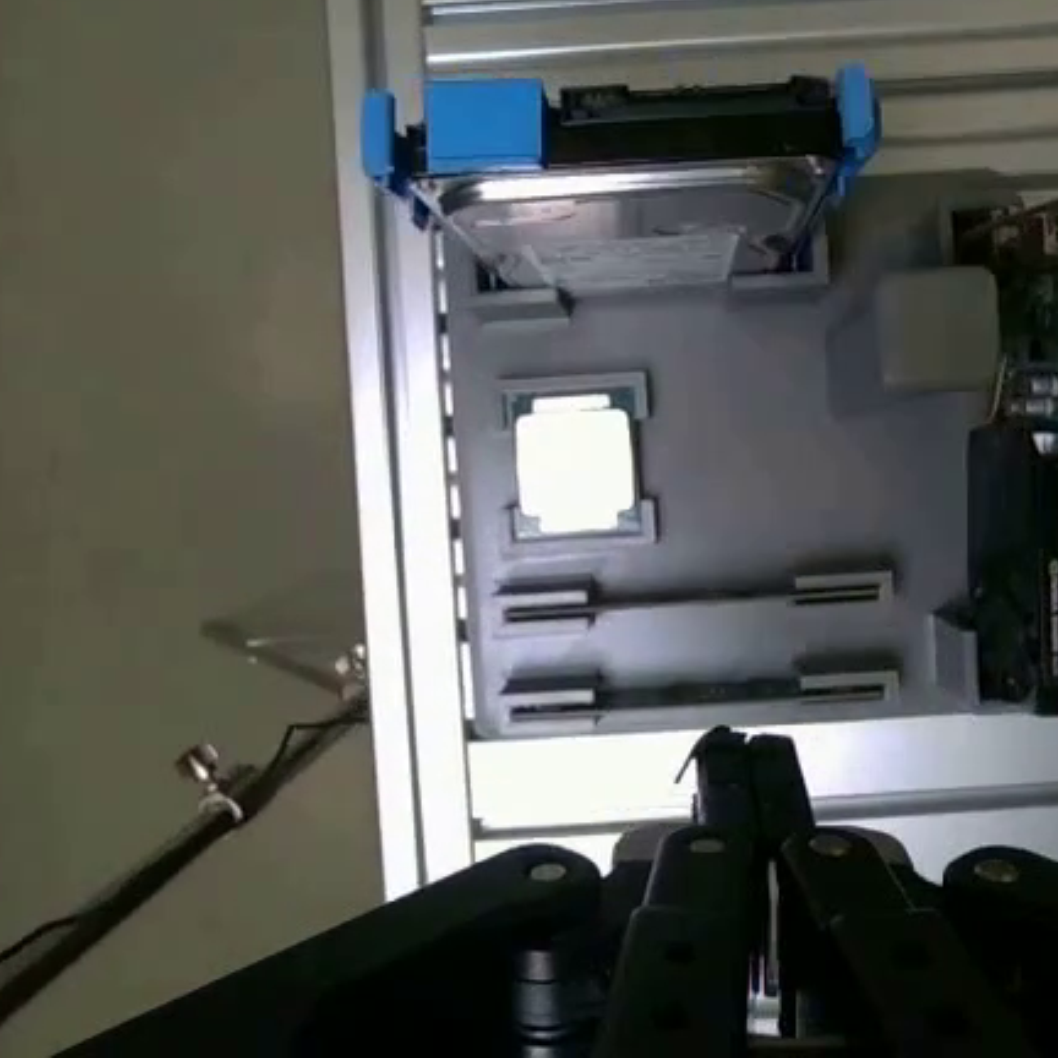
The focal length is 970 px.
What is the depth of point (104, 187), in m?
1.238
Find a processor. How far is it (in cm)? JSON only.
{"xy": [576, 466], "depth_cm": 35.1}
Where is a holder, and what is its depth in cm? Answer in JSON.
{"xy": [718, 446], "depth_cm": 36.3}
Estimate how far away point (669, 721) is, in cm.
36.6
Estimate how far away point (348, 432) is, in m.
1.229
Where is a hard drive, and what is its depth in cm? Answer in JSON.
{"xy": [618, 216], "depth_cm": 24.2}
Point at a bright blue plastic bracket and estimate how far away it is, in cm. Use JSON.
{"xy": [488, 126], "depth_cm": 21.2}
